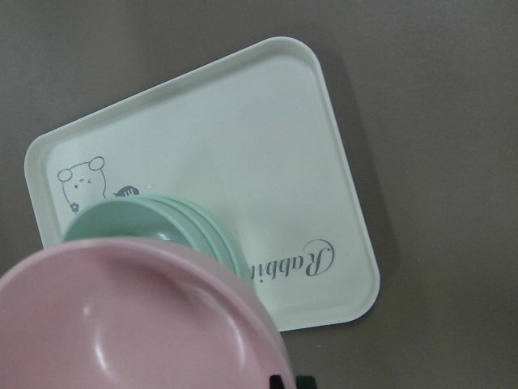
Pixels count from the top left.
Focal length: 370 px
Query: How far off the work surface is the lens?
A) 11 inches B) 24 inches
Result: A
